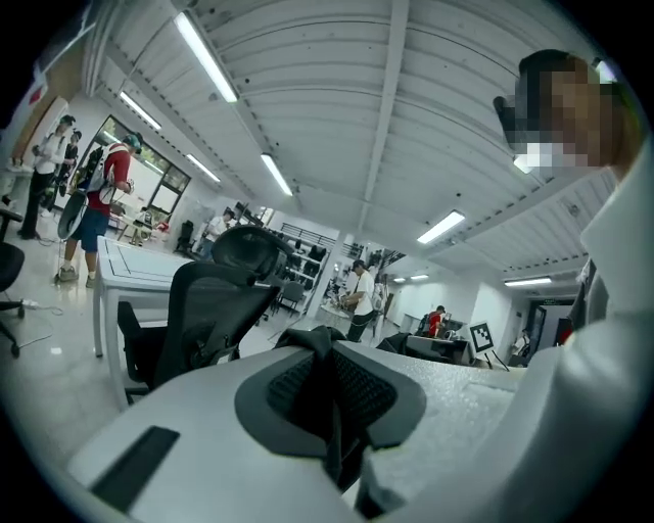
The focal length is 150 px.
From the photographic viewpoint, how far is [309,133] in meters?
1.829

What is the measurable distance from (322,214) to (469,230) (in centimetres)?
374.1

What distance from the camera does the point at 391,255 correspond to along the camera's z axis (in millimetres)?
5374

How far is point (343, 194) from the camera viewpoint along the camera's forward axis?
2.988 m

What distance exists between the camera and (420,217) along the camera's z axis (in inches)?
107.10

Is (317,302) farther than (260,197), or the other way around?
(260,197)

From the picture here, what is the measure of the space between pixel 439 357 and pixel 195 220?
6.486 metres

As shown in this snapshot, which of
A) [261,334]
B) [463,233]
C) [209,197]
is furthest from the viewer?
[209,197]

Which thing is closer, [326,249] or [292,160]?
[292,160]

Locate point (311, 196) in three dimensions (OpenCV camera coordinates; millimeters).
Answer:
(-395, -1702, 3736)

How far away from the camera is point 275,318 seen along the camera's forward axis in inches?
115.22

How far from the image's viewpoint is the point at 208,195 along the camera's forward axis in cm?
452.8

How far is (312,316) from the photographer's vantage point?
4.062 meters

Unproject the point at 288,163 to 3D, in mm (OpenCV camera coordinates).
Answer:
(-753, -1979, 2713)

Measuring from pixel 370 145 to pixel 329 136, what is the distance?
1.904ft

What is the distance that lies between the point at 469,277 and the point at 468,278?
4.3 centimetres

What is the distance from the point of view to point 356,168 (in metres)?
2.235
